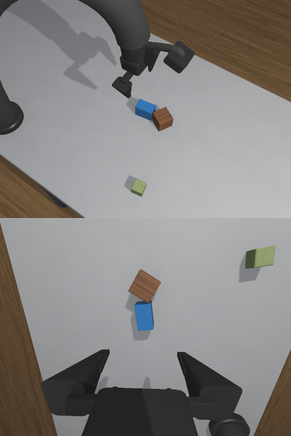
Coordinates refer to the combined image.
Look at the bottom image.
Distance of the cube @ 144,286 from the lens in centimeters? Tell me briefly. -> That's 22.5 centimetres.
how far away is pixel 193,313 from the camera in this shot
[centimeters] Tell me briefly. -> It's about 27.2 centimetres away.
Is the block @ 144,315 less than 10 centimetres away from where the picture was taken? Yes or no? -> No.
